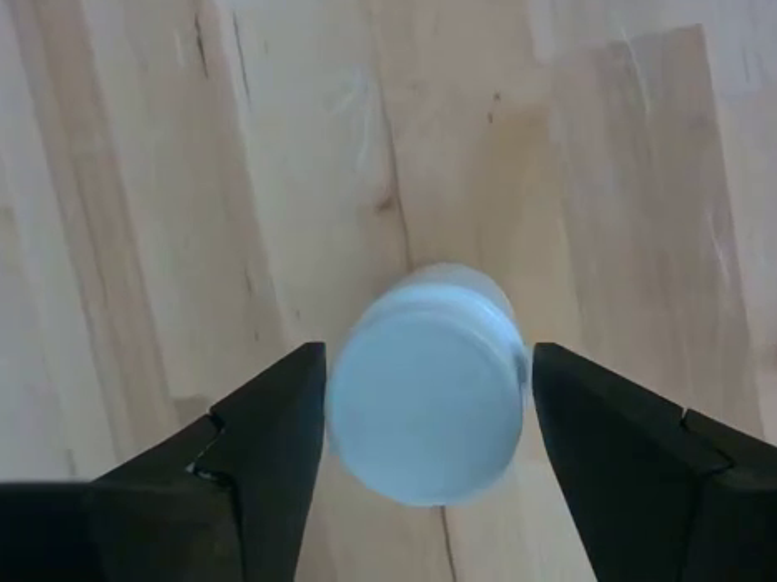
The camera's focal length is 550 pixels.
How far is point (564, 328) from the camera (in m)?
0.156
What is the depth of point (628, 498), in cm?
7.3
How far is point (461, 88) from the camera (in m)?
0.153
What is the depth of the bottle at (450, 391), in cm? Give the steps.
True size ≈ 3.3 cm
Endpoints: (343, 348), (522, 420)
Size in the image = sqrt((522 - 343)^2 + (420 - 348)^2) = 193 px
Distance = focal length * true size / size in the image = 550 * 3.3 / 193 = 9.4 cm
